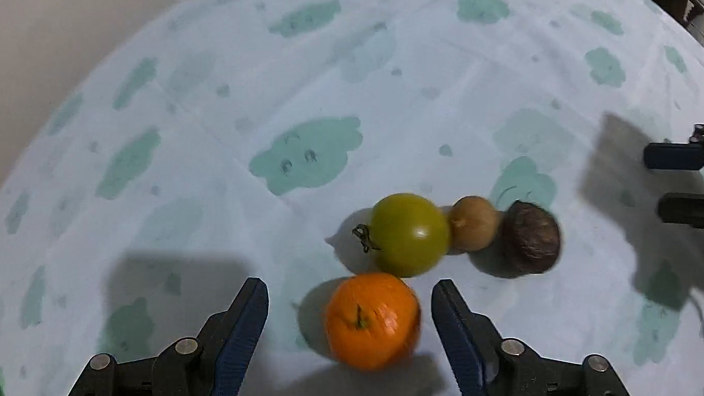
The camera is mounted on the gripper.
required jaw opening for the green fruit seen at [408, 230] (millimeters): 35
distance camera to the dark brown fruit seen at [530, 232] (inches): 5
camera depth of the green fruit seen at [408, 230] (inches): 5
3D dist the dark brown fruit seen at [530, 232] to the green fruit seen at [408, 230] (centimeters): 5
